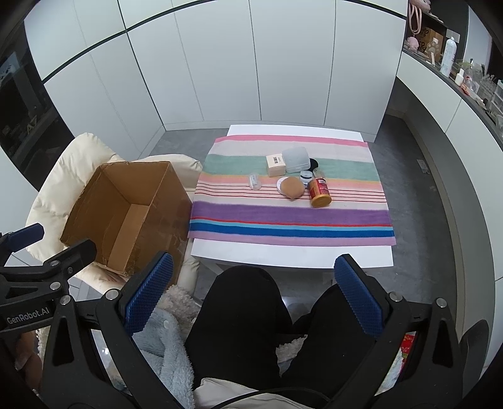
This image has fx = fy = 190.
- Work out how far the cream cardboard carton seen at (275, 165) is from the white tabletop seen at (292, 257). Roughly is fine. Tell me briefly.
- Estimated: 11 inches.
- Work out how far the striped cloth seen at (289, 217) is from the tan round puff seen at (293, 187). Roughly is fine. Tell me briefly.
- Estimated: 3 inches.
- How far does the white tabletop lie from the point of view of this shot? Roughly is fine. Tell me briefly.
- 18 inches, roughly.
- Can you tell how far the red-and-gold cylindrical tin is from the camera? Roughly is fine. Answer in a sentence.
- It's 20 inches away.
